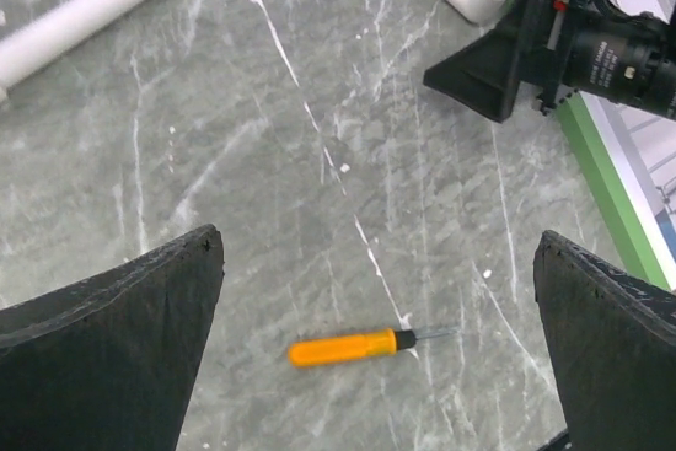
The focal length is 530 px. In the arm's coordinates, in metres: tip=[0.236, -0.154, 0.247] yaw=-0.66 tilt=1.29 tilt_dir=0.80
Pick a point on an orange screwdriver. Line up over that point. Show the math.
Orange screwdriver: pixel (326, 350)
Going straight down, the gripper lands at: (258, 324)
Gap right in the picture ≈ 0.044 m
Gap up in the picture ≈ -0.016 m
Picture right, in the arm's axes = (cos(yaw), sin(yaw)) = (cos(-0.66), sin(-0.66)) = (0.790, -0.613)
Picture up, in the arm's axes = (-sin(yaw), cos(yaw)) = (0.613, 0.790)
Move = gap right × picture right + gap up × picture up = 0.044 × (0.790, -0.613) + (-0.016) × (0.613, 0.790) = (0.025, -0.040) m
Goal = tip + move = (0.236, -0.154) + (0.025, -0.040) = (0.261, -0.194) m
Length of the move = √(0.025² + (-0.040)²) = 0.047 m
Already lined up (within 0.02 m)? 0.047 ≥ 0.02, so no
